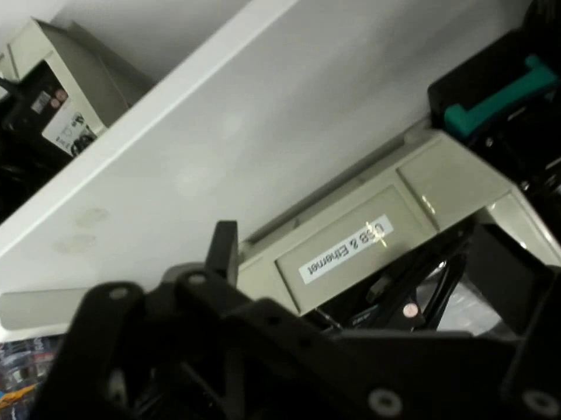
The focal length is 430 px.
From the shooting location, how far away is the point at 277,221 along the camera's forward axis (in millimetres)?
372

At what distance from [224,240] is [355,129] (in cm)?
19.5

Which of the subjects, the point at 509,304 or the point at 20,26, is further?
the point at 20,26

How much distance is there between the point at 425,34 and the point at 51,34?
371mm

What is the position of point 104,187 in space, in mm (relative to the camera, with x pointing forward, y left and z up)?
(233, 96, 12)

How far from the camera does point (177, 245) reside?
33.0 centimetres

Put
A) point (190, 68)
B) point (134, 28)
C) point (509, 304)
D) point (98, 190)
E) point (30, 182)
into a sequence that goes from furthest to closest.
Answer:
1. point (134, 28)
2. point (30, 182)
3. point (98, 190)
4. point (190, 68)
5. point (509, 304)

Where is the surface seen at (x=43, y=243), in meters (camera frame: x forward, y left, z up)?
(0.250, 0.139, -0.020)

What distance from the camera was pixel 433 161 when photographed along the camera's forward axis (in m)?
0.28

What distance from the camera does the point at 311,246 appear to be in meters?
0.30

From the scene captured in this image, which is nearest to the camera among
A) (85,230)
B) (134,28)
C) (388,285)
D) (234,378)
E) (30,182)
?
(234,378)

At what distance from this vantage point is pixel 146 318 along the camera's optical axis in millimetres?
108

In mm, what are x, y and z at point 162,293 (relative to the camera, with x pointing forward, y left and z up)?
(114, 31, -22)

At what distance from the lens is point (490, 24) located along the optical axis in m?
0.27

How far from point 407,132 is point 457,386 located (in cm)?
28.6

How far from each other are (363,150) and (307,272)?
0.11 meters

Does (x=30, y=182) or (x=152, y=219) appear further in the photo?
(x=30, y=182)

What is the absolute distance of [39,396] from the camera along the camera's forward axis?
0.246 feet

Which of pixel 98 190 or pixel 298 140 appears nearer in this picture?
pixel 98 190

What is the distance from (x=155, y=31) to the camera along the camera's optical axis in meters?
0.54

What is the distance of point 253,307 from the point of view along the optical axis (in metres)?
0.09

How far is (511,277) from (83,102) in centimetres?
38.5

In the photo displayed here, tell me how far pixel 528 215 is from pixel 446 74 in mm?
112
